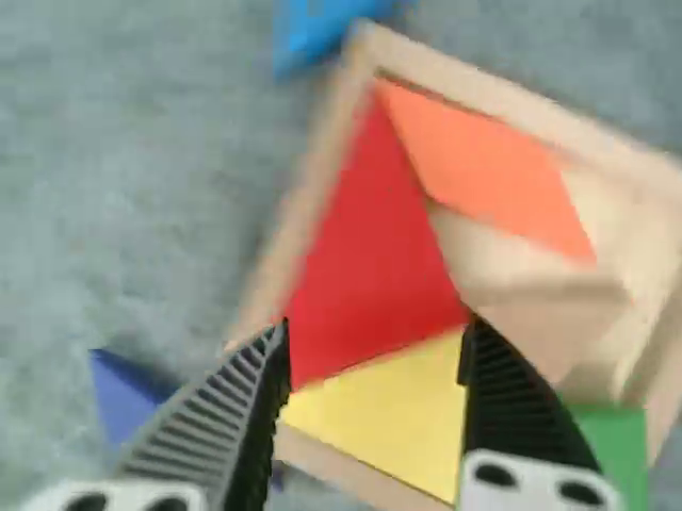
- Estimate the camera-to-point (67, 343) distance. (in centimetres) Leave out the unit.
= 14.0
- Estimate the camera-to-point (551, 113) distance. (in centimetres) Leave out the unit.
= 12.6
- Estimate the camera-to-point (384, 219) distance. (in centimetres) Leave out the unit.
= 12.8
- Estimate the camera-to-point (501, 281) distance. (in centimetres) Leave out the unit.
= 13.6
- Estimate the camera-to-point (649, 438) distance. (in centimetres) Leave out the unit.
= 13.1
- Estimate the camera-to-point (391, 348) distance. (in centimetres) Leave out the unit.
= 13.1
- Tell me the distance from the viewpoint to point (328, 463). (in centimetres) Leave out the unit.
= 13.6
